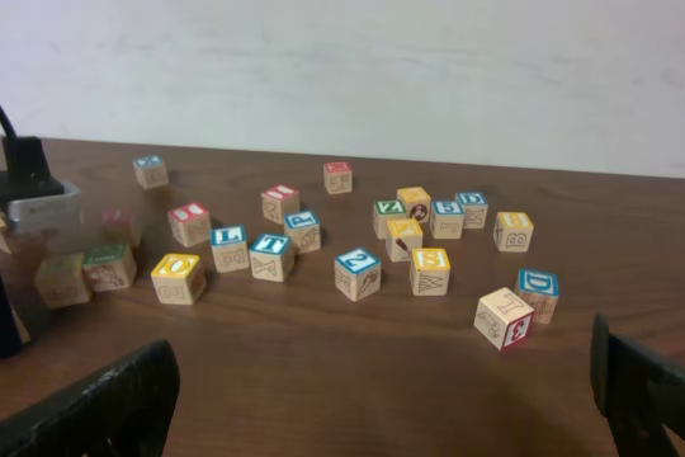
Which way should a virtual pan shift the view, right or left, so that the wooden cube at 502,323 drifts toward the edge?
A. left
B. right
A
Once the picture is rotated 180 degrees, which would have the larger top-origin y pixel value, the wooden cube at 502,323 or the yellow-faced cube at 514,227?
A. the wooden cube
B. the yellow-faced cube
B
